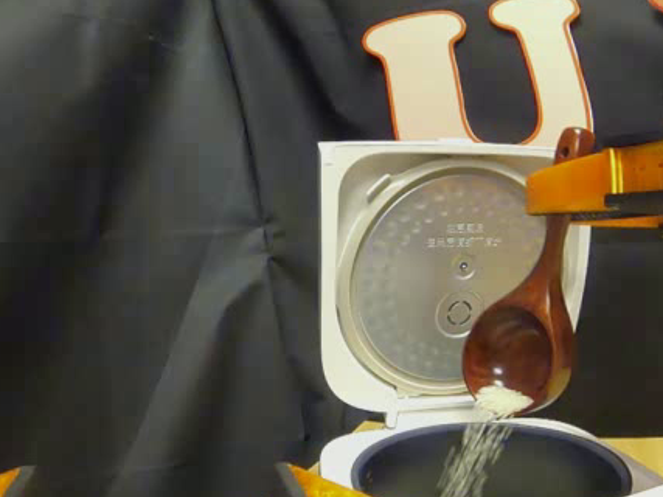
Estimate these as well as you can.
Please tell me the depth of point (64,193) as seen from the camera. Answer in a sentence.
The depth of point (64,193) is 589 mm.

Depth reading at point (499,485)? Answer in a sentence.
The estimated depth of point (499,485) from the camera is 397 mm.

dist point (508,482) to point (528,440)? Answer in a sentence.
The real-world distance between point (508,482) and point (528,440) is approximately 50 mm.

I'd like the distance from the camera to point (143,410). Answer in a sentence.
The z-distance from the camera to point (143,410) is 665 mm.

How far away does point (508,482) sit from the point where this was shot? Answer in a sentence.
The z-distance from the camera to point (508,482) is 392 mm.

